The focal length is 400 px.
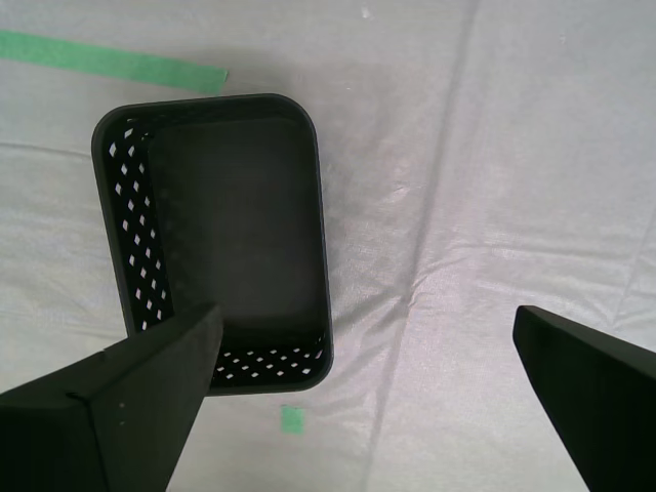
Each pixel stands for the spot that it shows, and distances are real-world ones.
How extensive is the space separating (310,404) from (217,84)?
264mm

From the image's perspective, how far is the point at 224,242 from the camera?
306 millimetres

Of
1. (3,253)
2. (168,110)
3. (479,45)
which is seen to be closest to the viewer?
(168,110)

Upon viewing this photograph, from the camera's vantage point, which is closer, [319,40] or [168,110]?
[168,110]

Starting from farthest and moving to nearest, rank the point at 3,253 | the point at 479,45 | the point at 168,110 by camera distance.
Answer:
the point at 3,253 > the point at 479,45 > the point at 168,110

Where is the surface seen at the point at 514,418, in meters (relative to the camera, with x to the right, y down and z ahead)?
(0.155, 0.147, 0.340)

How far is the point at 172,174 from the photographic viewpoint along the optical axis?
29.5 cm

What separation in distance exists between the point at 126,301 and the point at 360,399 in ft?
0.655

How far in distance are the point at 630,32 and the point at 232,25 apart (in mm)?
273

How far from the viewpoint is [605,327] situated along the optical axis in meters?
0.319

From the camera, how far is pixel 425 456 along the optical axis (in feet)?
1.146

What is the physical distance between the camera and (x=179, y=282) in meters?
0.314

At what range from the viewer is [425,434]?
1.129ft

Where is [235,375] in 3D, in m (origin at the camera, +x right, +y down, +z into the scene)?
(-0.072, 0.093, 0.289)

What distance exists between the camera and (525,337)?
0.328ft

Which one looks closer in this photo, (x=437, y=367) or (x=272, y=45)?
(x=272, y=45)

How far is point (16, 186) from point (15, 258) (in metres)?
0.059

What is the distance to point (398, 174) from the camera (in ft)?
0.959

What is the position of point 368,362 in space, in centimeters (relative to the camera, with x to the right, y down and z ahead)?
(2.8, 9.4, 32.9)

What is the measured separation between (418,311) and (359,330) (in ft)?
0.165

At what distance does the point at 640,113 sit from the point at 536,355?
0.918 ft

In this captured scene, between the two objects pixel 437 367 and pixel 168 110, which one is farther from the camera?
pixel 437 367

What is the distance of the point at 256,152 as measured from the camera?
290 millimetres
